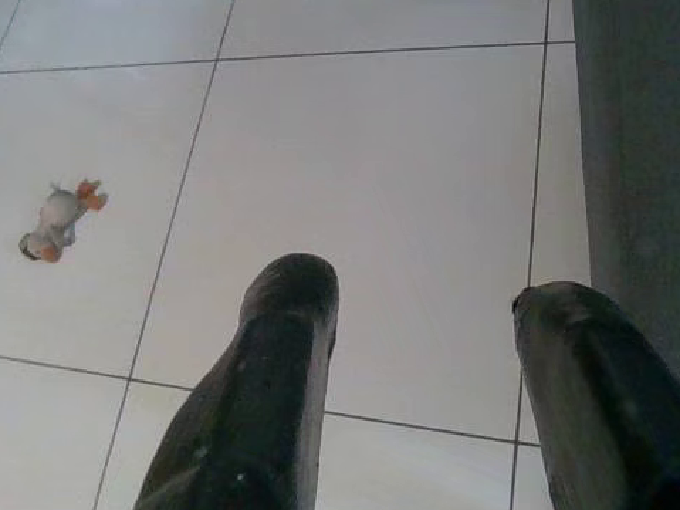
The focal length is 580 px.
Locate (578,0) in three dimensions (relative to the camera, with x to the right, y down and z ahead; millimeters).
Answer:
(218, -233, 510)

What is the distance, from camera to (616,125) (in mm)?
424

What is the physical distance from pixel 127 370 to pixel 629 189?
2.441 feet

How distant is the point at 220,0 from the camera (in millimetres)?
1065

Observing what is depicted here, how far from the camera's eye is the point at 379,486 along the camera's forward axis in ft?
2.369

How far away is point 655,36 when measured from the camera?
1.381 feet

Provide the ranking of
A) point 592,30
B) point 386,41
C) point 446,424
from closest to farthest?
point 592,30 < point 446,424 < point 386,41

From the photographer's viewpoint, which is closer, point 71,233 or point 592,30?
point 592,30

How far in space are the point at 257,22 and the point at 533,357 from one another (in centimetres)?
103.8

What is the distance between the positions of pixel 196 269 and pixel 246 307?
83.8 centimetres

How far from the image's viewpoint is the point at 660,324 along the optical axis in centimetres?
36.9

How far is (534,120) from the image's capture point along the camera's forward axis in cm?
81.8

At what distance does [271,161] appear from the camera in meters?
0.922

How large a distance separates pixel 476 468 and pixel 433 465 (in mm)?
52

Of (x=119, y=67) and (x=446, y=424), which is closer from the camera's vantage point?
(x=446, y=424)

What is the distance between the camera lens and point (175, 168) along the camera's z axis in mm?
975

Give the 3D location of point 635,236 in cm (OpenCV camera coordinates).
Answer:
(20.6, -1.3, 39.2)

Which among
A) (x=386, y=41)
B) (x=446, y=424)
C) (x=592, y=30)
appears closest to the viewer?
(x=592, y=30)

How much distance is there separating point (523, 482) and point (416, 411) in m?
0.151

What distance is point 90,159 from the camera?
103.9 centimetres

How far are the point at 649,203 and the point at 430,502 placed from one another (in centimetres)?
46.7

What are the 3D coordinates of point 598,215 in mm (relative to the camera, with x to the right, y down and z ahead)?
(202, -31, 441)

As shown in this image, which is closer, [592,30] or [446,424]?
[592,30]
